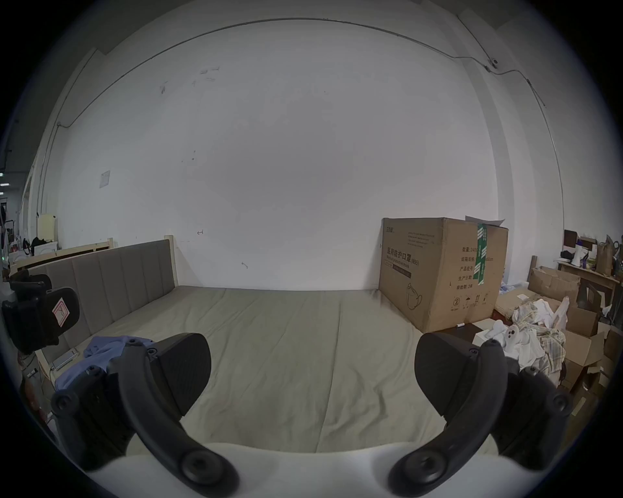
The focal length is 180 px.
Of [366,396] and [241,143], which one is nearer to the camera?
[366,396]

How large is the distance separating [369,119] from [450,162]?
756 mm

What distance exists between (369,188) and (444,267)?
73.1 cm

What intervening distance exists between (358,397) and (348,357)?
0.172 metres

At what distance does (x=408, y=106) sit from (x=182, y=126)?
178.9 centimetres

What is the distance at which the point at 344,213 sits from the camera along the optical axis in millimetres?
1160

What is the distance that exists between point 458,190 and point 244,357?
1.779m

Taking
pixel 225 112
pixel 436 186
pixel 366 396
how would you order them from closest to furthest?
pixel 366 396
pixel 225 112
pixel 436 186

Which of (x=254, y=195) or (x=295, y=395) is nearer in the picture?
(x=295, y=395)

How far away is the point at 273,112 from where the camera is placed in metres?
1.030

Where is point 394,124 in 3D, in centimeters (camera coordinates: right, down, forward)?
(60.9, -92.3, 106.1)

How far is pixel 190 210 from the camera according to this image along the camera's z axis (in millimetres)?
1106

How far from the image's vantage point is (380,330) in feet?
2.320

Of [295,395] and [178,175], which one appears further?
[178,175]

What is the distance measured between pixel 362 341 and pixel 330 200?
0.840 metres

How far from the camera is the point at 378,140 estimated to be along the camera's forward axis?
1.084 metres

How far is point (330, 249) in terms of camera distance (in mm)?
1190

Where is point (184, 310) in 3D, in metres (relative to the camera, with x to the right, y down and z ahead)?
(-0.666, 0.322, 0.787)

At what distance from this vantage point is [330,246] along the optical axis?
1.188 metres

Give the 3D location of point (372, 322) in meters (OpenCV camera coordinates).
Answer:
(0.279, 0.336, 0.774)

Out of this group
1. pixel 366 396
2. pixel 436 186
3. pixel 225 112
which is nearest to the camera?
pixel 366 396

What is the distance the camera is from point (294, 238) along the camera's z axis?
1.170 metres

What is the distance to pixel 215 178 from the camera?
1.085 metres
